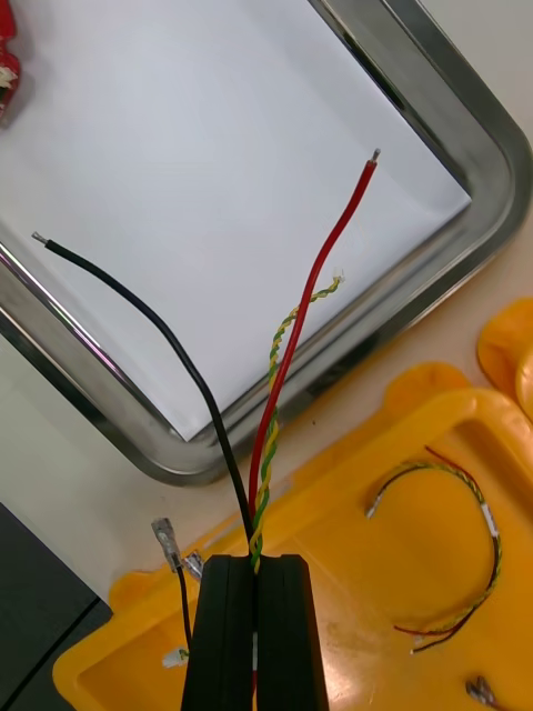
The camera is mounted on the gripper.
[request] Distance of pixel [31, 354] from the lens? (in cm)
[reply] 25
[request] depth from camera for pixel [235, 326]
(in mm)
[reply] 257
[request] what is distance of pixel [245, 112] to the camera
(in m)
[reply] 0.23
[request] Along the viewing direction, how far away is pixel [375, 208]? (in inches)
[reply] 9
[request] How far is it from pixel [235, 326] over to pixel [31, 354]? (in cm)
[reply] 12
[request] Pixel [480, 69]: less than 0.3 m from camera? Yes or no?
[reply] Yes
